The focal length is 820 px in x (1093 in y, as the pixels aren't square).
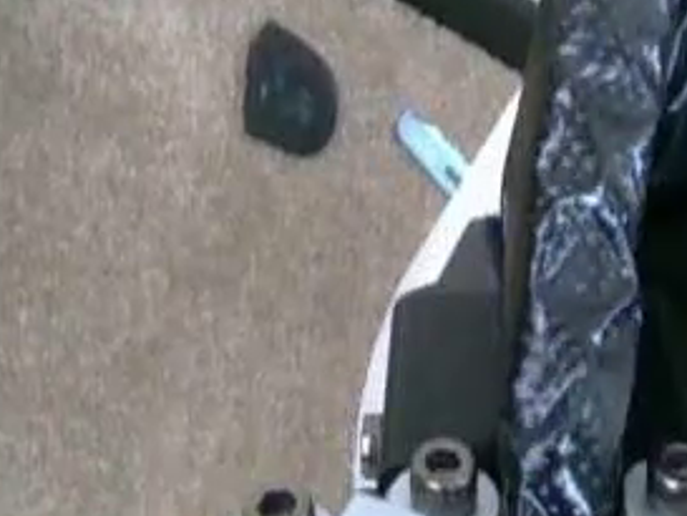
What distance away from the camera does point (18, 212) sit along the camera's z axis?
1.416 ft

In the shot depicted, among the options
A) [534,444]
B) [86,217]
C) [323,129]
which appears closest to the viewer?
[534,444]

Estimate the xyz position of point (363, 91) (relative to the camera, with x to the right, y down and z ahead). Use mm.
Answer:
(15, -81, 532)

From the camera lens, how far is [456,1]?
54.8cm

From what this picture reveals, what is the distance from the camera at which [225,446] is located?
44.4 cm

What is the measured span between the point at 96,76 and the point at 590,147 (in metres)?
0.407

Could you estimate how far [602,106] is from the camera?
98 mm

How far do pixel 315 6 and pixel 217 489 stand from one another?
23.7 cm

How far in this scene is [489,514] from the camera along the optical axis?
91 millimetres

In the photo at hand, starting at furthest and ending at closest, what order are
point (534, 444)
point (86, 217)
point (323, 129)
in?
1. point (323, 129)
2. point (86, 217)
3. point (534, 444)

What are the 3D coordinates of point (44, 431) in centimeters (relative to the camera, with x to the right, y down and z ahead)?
(-14.2, 6.3, 41.1)

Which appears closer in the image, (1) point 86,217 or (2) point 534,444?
(2) point 534,444

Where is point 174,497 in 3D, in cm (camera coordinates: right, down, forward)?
(-8.4, 9.2, 42.8)

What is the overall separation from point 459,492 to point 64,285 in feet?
1.229

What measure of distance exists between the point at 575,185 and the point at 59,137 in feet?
1.301

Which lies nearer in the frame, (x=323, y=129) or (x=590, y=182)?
(x=590, y=182)

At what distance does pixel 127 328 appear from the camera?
1.439 ft

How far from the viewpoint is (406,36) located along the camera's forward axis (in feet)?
1.817

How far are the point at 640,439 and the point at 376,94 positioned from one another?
450mm

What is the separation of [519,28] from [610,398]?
49.6 cm

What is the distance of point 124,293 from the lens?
1.454ft

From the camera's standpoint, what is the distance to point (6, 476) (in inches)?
15.73
